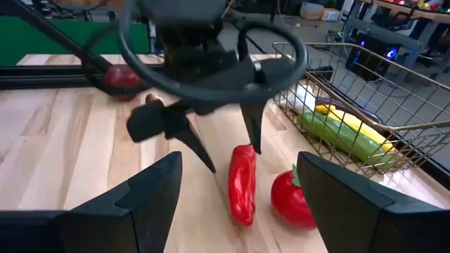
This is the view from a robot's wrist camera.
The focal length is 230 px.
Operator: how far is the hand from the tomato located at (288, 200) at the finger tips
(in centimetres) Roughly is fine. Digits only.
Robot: 16
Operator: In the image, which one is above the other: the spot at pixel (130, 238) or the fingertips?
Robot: the fingertips
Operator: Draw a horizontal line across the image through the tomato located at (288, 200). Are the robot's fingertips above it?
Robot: yes
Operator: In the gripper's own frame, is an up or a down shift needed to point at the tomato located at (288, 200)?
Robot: down
